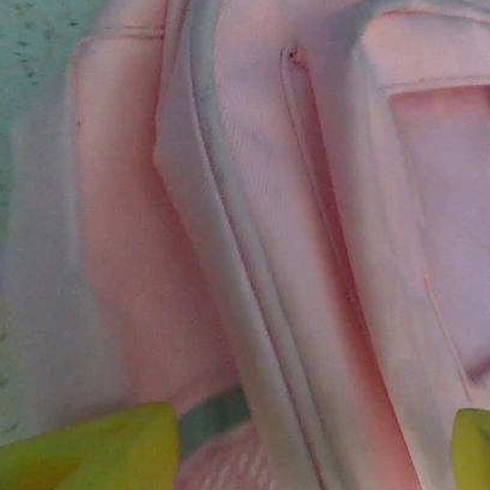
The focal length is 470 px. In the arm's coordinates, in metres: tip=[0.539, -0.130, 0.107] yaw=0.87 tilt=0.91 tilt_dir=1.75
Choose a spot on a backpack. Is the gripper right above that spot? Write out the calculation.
Backpack: pixel (375, 199)
Spot straight below the gripper: (313, 432)
Offset right in the image: about 0.008 m
Offset up in the image: about 0.048 m
Image right, in the arm's axes = (cos(yaw), sin(yaw)) = (cos(0.87), sin(0.87)) = (0.645, 0.764)
Image up, in the arm's axes = (-sin(yaw), cos(yaw)) = (-0.764, 0.645)
Move = offset right * image right + offset up * image up = 0.008 * (0.645, 0.764) + 0.048 * (-0.764, 0.645) = (-0.032, 0.037) m
Target = tip + move = (0.539, -0.130) + (-0.032, 0.037) = (0.507, -0.093) m
Length of the move = sqrt((-0.032)^2 + 0.037^2) = 0.049 m
Lined up (within 0.02 m)? 0.049 >= 0.02, so no
